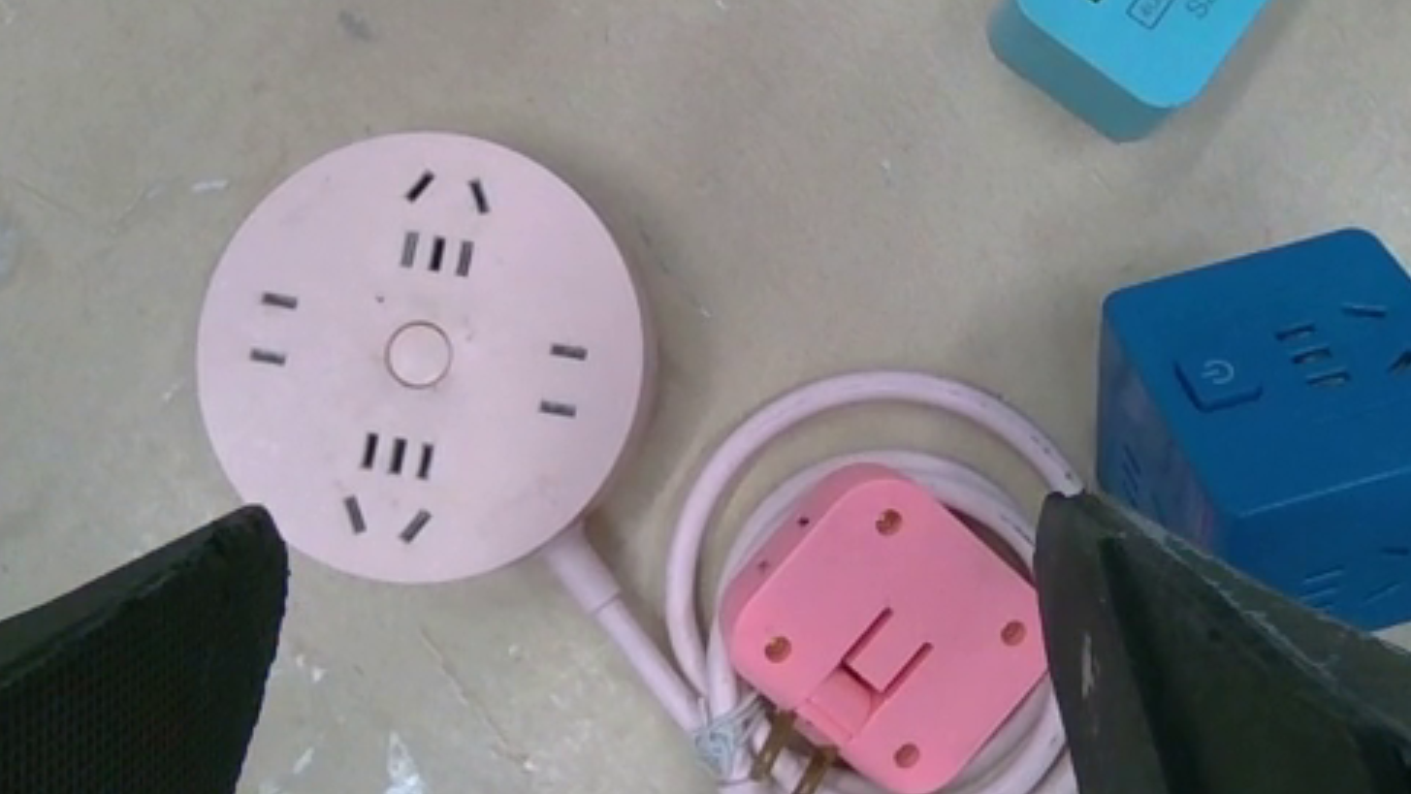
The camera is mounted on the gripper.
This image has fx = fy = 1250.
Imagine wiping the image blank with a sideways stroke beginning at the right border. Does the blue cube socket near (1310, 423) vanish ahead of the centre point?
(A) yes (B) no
A
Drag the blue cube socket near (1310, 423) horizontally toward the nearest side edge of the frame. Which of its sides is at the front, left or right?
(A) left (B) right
B
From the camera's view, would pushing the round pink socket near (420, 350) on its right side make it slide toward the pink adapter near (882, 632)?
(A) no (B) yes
A
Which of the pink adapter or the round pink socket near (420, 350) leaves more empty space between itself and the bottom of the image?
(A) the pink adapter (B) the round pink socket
B
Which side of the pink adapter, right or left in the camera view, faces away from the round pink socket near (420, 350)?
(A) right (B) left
A
